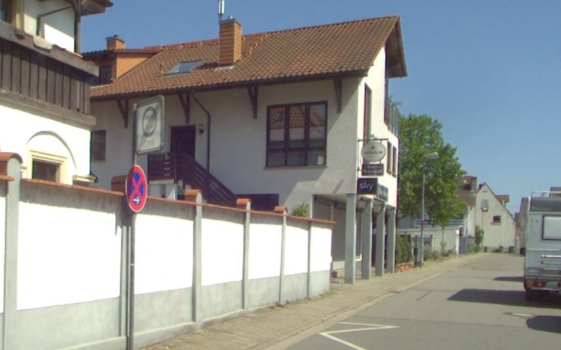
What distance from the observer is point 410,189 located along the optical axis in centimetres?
5360

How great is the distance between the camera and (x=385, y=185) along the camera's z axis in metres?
28.2

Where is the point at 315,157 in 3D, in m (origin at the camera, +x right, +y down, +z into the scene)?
(1.16, -0.56, 23.63)

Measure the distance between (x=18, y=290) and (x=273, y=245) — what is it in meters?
8.43

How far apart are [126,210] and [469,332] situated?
7.12 meters

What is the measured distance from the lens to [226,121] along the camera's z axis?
24320 mm

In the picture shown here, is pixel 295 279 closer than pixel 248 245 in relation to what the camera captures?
No

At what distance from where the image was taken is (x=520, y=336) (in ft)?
39.5

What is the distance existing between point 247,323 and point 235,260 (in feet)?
3.89

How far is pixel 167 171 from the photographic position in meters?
24.9

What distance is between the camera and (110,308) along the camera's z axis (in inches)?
311

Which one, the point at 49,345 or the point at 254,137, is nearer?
the point at 49,345

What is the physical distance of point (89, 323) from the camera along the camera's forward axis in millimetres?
7403

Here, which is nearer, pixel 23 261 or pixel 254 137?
pixel 23 261

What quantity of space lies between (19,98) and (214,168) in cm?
1454

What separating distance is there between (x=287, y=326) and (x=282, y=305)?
8.13ft

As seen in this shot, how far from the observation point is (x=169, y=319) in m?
9.38

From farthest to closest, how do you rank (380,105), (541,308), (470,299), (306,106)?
(380,105), (306,106), (470,299), (541,308)

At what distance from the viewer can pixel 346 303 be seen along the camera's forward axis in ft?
55.8

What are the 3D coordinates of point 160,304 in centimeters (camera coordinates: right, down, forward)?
(-175, 183, 915)

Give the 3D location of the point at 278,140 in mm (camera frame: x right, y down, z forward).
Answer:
(-152, -1191, 23914)

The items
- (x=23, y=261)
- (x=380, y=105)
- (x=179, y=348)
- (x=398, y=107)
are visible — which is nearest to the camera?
(x=23, y=261)

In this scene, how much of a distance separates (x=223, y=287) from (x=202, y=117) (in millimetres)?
13921
